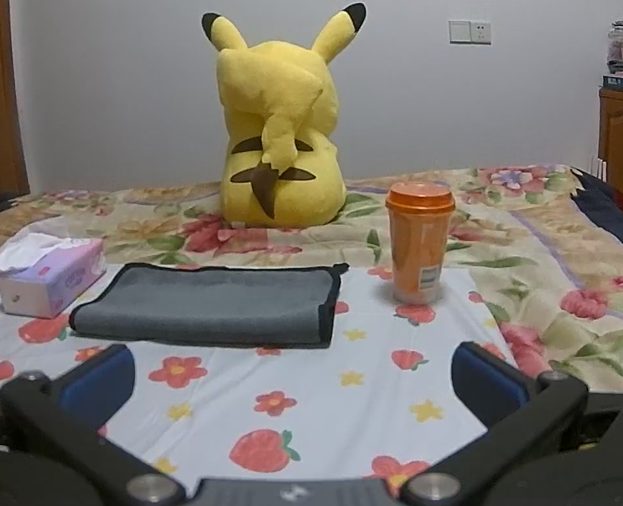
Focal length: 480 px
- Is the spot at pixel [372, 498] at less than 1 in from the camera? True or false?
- false
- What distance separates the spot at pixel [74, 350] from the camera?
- 18.5 in
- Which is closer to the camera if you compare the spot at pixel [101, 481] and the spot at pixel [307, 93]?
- the spot at pixel [101, 481]
